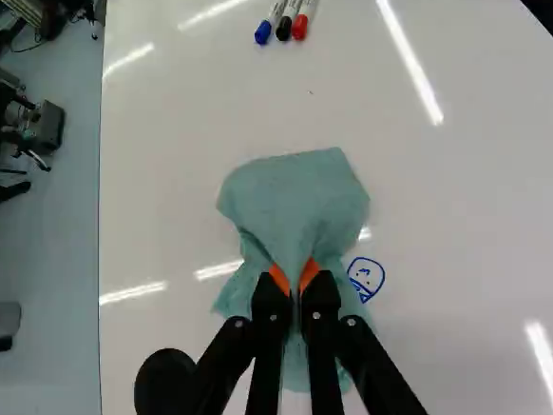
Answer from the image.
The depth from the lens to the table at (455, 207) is 20.2 centimeters.
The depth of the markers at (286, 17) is 32.6 centimeters.
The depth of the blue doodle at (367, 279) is 20.8 centimeters.
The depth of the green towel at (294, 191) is 20.9 centimeters.
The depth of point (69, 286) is 139.6 centimeters.
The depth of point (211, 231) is 28.1 centimeters.
